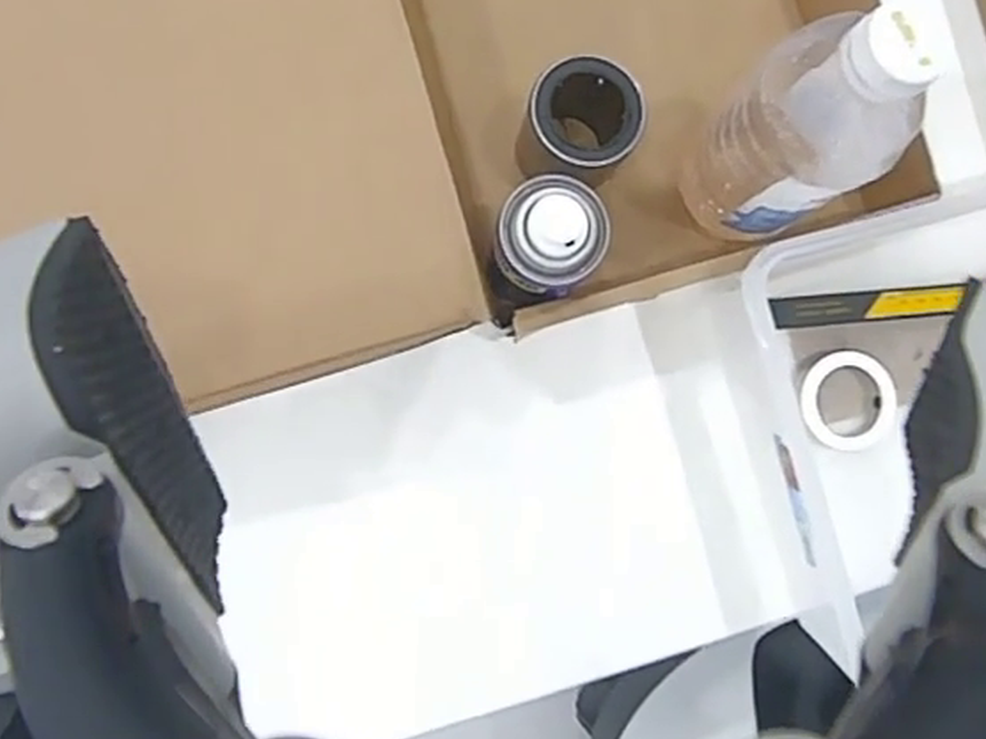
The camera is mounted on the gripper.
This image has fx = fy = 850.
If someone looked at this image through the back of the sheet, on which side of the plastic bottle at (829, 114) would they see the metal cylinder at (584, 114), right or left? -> right
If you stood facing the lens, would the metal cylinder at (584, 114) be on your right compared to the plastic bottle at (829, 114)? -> yes
